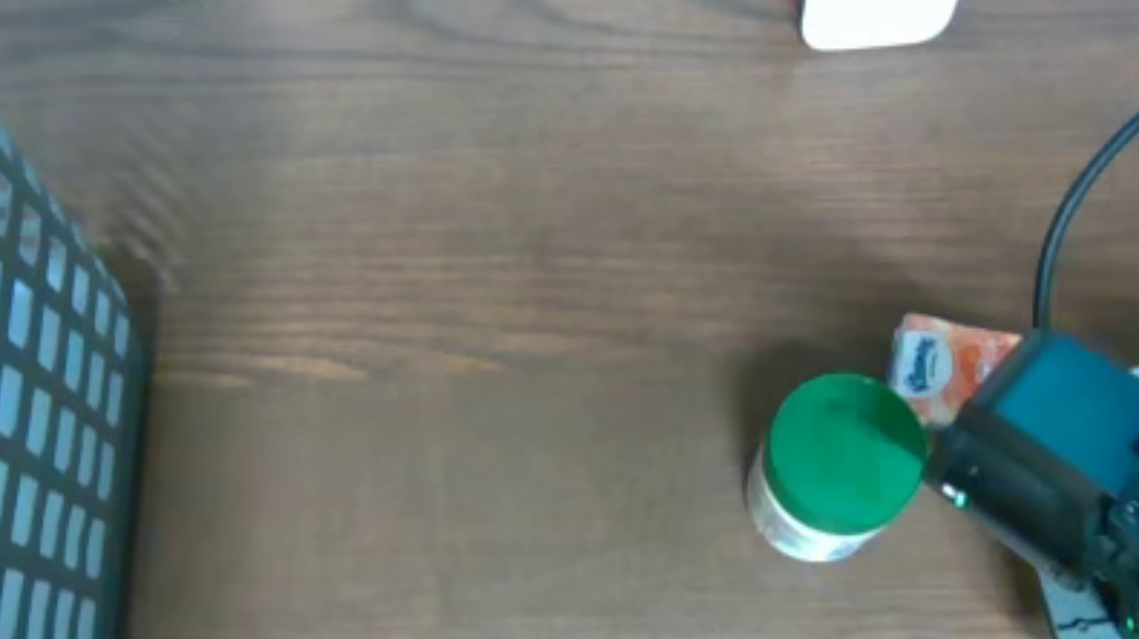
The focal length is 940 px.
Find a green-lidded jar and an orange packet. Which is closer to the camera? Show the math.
Green-lidded jar: at (832, 479), depth ≈ 38.3 cm
Orange packet: at (947, 355), depth ≈ 46.3 cm
Compare the depths: 38.3 < 46.3
Closer: green-lidded jar
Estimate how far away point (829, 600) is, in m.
0.451
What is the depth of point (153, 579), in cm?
46.4
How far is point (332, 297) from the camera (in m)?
0.514
